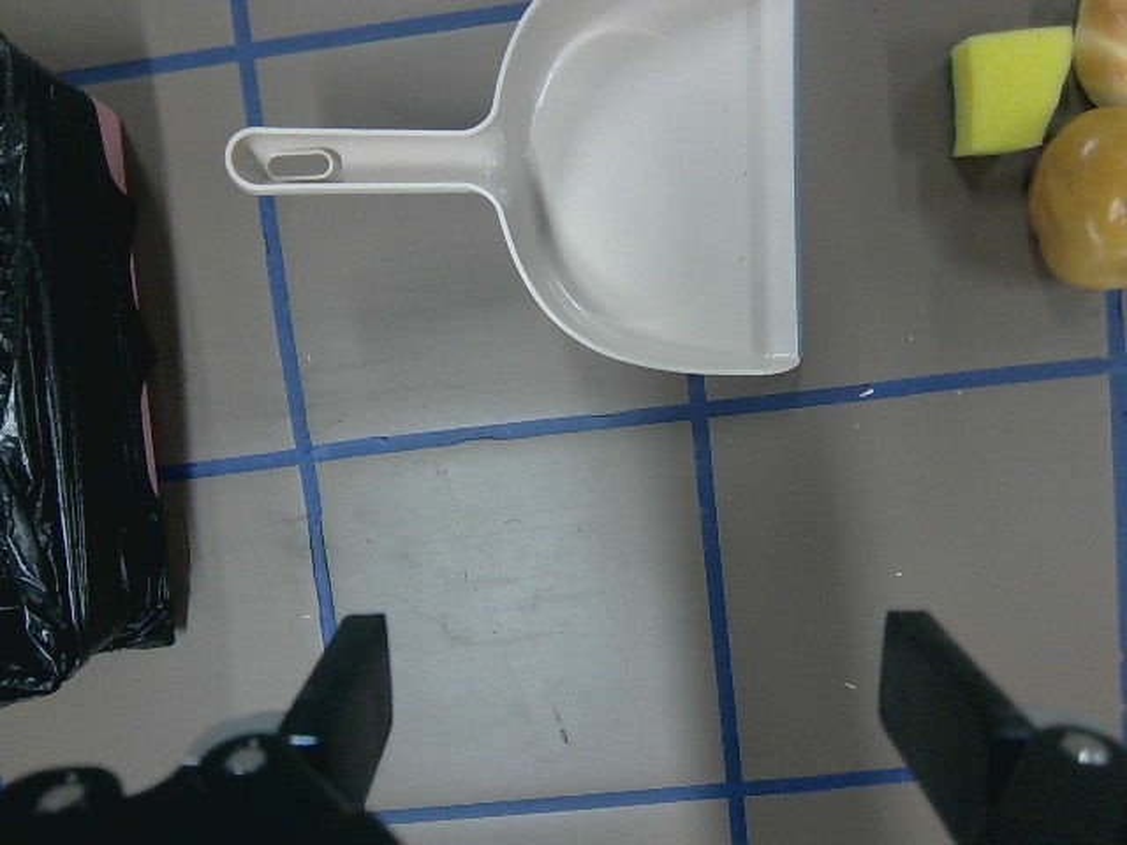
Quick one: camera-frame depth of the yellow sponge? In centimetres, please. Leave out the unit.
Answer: 43.0
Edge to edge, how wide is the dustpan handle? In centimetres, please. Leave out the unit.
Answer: 2.9
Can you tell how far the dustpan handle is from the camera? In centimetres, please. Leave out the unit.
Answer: 39.5
